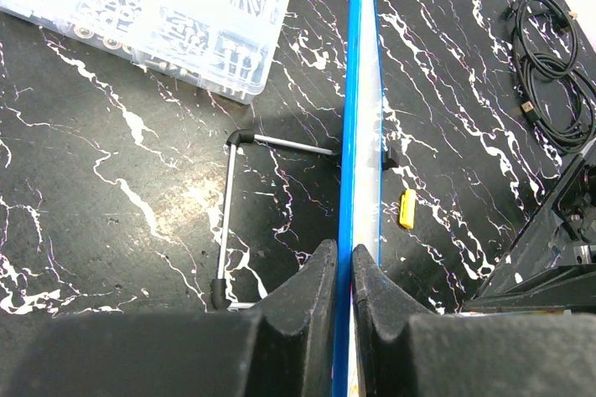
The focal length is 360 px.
To crop this photo so the yellow cap at column 406, row 207 stays in but the Allen key at column 226, row 209 is cut off, which side should I trim from, left or right?

Left.

To bring the Allen key at column 226, row 209 and the gripper together by moving only the gripper, which way should it go in the camera view: right or left?

Left.

Would it be wrong to say the yellow cap at column 406, row 207 is in the left half of the picture?

Yes.

